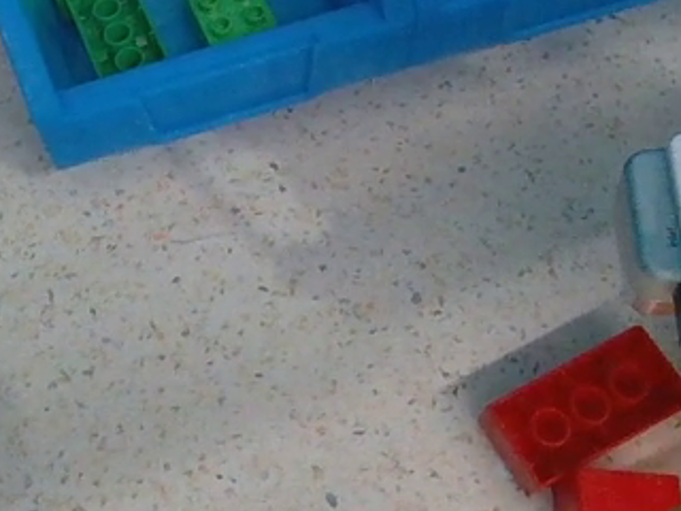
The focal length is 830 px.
**Question:** To move the red rectangular plastic brick @ (579,409) onto the spot where the red lego @ (609,509) is, which way and how far in camera left/right, up/down and forward/back? Use m.
**Answer:** right: 0.001 meters / down: 0.028 meters / back: 0.021 meters

**Question:** Is the red rectangular plastic brick @ (579,409) narrow enough for the jaws at an opening of 0.02 meters? Reply YES or NO.
**Answer:** NO

